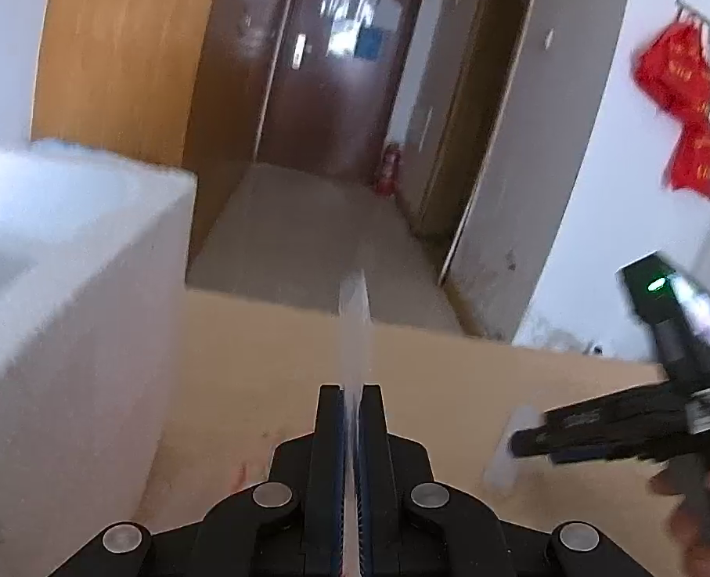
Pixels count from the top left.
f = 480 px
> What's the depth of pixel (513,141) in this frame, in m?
1.96
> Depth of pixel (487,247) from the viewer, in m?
2.08
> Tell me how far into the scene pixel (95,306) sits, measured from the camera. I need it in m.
0.12
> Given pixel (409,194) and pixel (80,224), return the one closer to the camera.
pixel (80,224)
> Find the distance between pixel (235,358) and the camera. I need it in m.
0.36
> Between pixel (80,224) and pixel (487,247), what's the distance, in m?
2.03
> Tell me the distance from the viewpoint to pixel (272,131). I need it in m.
3.80
